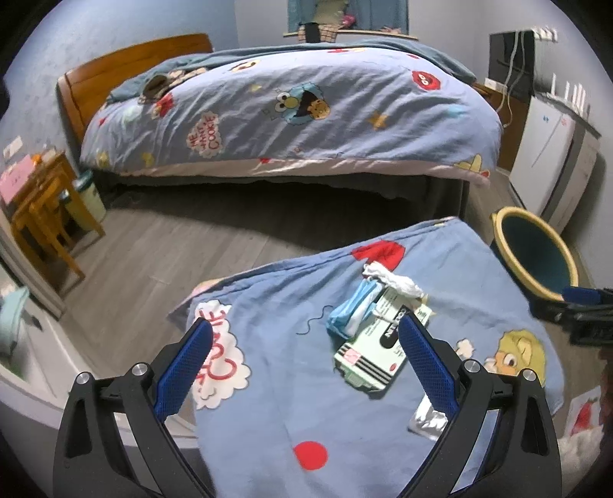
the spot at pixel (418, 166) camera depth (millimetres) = 427
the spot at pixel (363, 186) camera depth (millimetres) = 614
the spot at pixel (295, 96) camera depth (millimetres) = 509
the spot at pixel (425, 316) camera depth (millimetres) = 270
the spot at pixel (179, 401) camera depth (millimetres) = 66
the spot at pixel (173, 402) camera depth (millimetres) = 62
